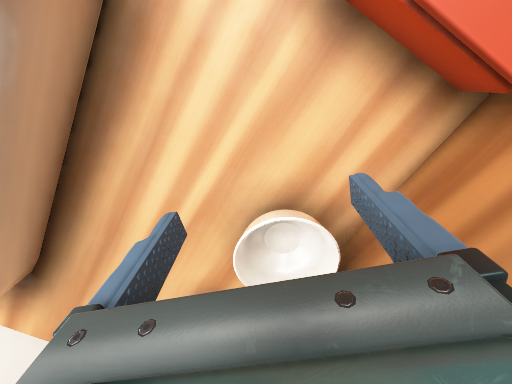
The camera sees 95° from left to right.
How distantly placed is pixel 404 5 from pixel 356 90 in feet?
0.231

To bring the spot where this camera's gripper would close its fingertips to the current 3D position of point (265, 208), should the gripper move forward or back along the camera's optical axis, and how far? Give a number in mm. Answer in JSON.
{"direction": "forward", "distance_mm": 117}

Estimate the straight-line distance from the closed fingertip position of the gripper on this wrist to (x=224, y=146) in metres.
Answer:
0.110

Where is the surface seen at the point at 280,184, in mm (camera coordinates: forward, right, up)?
(256, 27, 8)

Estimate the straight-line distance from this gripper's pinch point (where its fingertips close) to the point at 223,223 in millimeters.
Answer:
138

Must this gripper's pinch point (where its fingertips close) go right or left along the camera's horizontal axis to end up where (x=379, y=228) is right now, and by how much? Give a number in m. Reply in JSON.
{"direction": "right", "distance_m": 0.052}

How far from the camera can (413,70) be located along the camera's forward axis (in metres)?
0.206

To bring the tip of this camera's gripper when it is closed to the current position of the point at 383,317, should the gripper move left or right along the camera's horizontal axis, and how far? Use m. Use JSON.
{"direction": "right", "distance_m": 0.022}

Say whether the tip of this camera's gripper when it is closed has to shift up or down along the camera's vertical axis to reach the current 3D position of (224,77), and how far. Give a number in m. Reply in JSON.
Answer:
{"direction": "up", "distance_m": 0.114}

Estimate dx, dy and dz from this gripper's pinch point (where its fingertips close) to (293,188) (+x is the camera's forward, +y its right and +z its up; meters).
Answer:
(0.105, 0.037, 0.014)

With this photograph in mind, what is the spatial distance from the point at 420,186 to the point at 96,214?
35.6cm

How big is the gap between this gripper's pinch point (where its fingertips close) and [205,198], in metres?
0.129

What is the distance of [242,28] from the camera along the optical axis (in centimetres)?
19.6

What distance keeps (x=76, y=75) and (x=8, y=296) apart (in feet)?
1.185

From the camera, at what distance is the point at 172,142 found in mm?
239

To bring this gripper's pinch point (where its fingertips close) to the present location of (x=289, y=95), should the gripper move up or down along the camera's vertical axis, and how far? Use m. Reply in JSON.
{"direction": "up", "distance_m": 0.099}

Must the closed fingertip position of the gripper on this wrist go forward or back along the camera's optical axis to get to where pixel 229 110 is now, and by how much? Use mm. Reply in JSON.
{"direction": "forward", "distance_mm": 72}

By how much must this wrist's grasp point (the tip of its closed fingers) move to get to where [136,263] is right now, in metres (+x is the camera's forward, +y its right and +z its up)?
(-0.041, -0.061, -0.024)

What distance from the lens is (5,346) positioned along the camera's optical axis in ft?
1.961

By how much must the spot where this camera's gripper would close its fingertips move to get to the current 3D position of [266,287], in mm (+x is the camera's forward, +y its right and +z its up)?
(-89, -1, -16)
